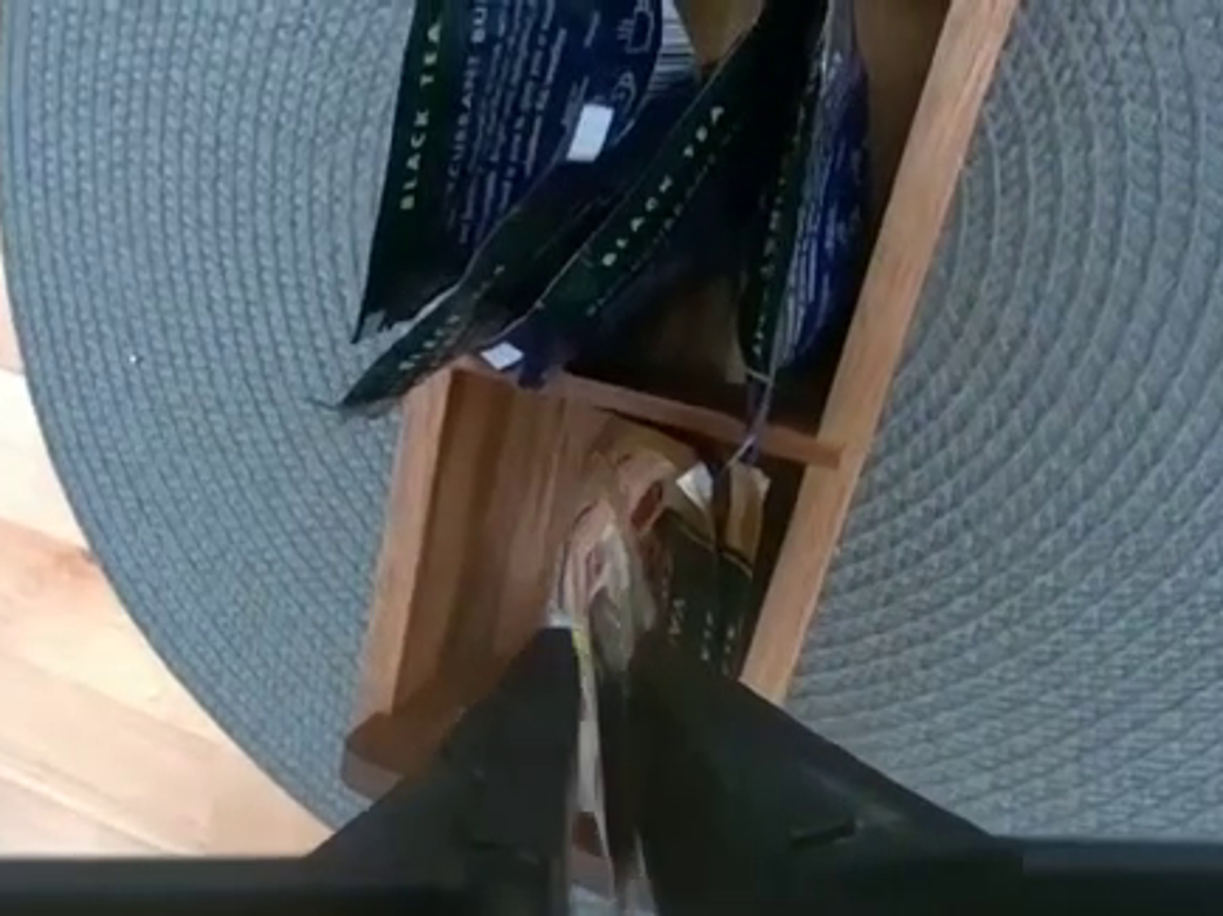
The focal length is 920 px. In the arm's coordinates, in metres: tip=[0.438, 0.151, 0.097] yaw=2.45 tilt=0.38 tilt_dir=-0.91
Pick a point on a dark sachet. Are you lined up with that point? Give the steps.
Dark sachet: at (536, 74)
Spot straight below the gripper: (650, 606)
Offset right in the image ≈ -0.020 m
Offset up in the image ≈ 0.070 m
Image right, in the arm's axes = (cos(yaw), sin(yaw)) = (cos(2.45), sin(2.45)) = (-0.770, 0.638)
Image up, in the arm's axes = (-sin(yaw), cos(yaw)) = (-0.638, -0.770)
Move = offset right × image right + offset up × image up = -0.020 × (-0.770, 0.638) + 0.070 × (-0.638, -0.770) = (-0.029, -0.067) m
Target = tip + move = (0.438, 0.151) + (-0.029, -0.067) = (0.409, 0.084) m
Length of the move = √((-0.029)² + (-0.067)²) = 0.073 m
Lined up (within 0.02 m)? 0.073 ≥ 0.02, so no
